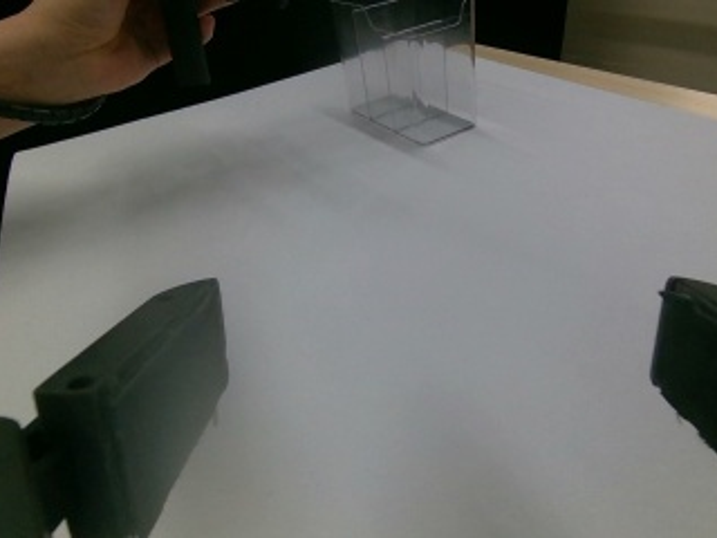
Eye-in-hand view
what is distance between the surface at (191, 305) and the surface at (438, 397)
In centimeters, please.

14.1 cm

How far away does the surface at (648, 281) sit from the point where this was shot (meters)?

0.230 m

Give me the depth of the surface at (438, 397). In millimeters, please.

201 mm

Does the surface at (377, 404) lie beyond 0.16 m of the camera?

Yep

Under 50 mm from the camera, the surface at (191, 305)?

Nope

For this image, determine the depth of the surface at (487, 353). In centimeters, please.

21.5 cm

